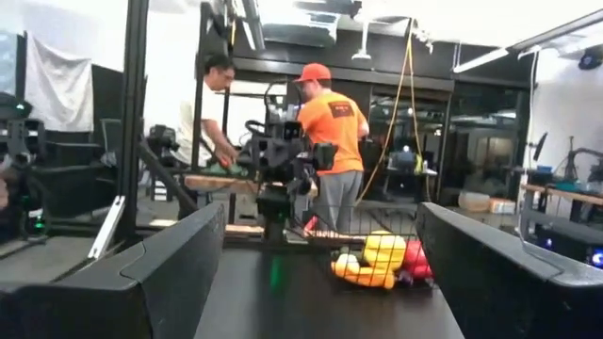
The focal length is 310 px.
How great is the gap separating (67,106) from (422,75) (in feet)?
15.20

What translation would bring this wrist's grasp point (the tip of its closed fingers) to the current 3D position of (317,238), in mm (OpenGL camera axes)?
(33, -166, -704)

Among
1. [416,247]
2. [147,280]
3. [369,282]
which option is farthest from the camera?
[416,247]

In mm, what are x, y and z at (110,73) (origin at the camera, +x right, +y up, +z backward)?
(-2279, 1140, -3664)

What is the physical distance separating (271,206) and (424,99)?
4622 millimetres

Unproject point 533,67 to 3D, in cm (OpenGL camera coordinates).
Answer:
(372.6, 162.3, -486.8)

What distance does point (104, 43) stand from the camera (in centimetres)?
358.7

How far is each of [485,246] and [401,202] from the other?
4.96 m

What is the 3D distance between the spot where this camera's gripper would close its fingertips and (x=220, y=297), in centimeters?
47.2

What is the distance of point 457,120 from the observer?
4917 mm

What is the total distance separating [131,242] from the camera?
0.72 metres

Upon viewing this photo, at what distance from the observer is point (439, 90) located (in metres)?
4.76

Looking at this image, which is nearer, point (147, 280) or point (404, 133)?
point (147, 280)

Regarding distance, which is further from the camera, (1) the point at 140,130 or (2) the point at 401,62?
(2) the point at 401,62

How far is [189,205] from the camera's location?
29.08 inches

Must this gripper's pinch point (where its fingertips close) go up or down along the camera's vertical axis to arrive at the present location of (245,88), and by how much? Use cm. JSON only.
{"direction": "up", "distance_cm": 107.0}

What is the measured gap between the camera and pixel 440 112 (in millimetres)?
4804

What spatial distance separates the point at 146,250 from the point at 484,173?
19.135 feet

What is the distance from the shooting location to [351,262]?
618mm

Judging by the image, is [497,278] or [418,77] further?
[418,77]

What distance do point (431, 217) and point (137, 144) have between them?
0.76 metres

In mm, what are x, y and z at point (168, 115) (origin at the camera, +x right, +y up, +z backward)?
(-1533, 620, -3554)

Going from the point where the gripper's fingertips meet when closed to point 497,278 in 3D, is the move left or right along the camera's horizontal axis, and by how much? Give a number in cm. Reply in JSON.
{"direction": "right", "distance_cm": 3.5}

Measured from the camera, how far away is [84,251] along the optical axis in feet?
2.19

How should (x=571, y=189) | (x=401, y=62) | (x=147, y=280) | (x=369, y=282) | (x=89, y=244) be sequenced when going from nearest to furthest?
1. (x=147, y=280)
2. (x=369, y=282)
3. (x=89, y=244)
4. (x=571, y=189)
5. (x=401, y=62)

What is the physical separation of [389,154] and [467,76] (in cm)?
177.8

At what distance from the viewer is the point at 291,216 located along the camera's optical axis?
77.4cm
